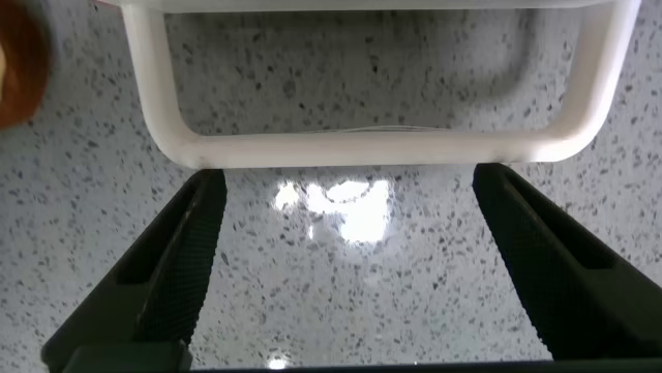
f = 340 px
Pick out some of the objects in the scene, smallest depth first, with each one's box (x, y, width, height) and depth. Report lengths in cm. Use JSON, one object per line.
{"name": "white plastic basket", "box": [104, 0, 536, 169], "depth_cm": 9.8}
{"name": "brown round object", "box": [0, 0, 49, 128], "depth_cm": 12.0}

